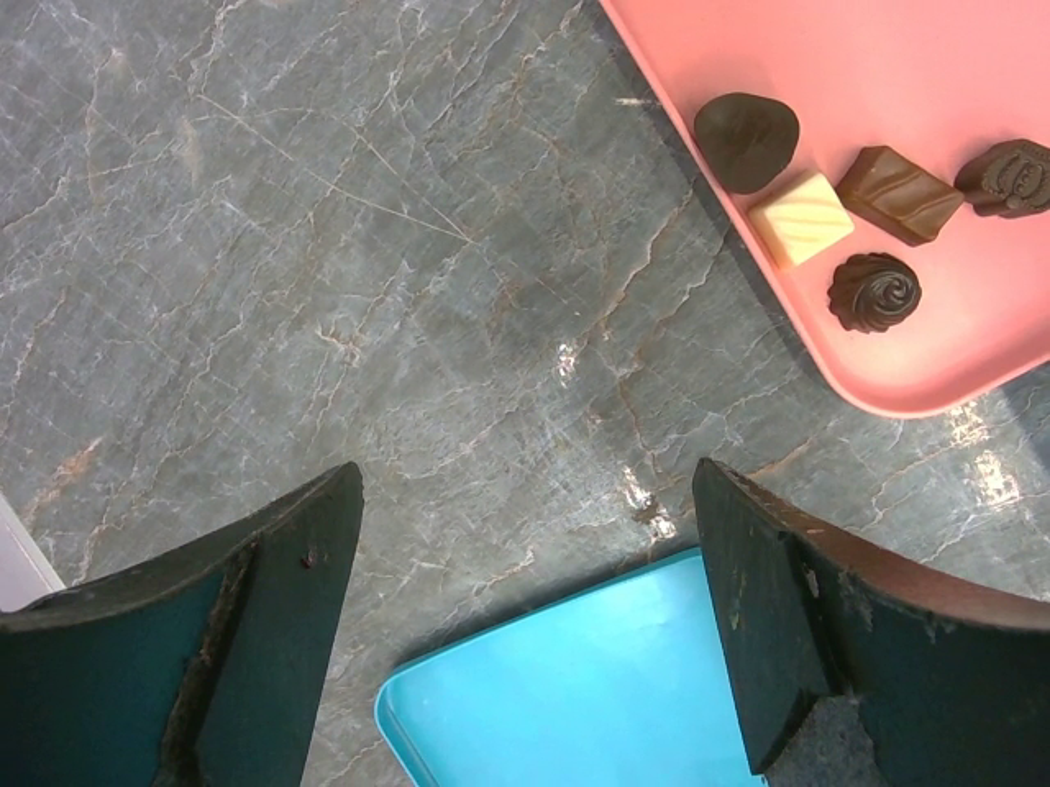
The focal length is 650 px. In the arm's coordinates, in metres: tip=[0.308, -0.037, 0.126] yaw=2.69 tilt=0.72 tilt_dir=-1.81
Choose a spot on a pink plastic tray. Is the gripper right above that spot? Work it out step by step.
Pink plastic tray: pixel (935, 81)
Spot straight below the gripper: (583, 392)
Gap right in the picture ≈ 0.119 m
Gap up in the picture ≈ 0.111 m
Picture right, in the arm's axes = (cos(yaw), sin(yaw)) = (cos(2.69), sin(2.69)) = (-0.900, 0.436)
Picture up, in the arm's axes = (-sin(yaw), cos(yaw)) = (-0.436, -0.900)
Move = gap right · picture right + gap up · picture up = 0.119 · (-0.900, 0.436) + 0.111 · (-0.436, -0.900) = (-0.155, -0.048) m
Goal = tip + move = (0.308, -0.037) + (-0.155, -0.048) = (0.153, -0.085) m
Distance to move = √((-0.155)² + (-0.048)²) = 0.162 m
Lined up (within 0.02 m)? 0.162 ≥ 0.02, so no
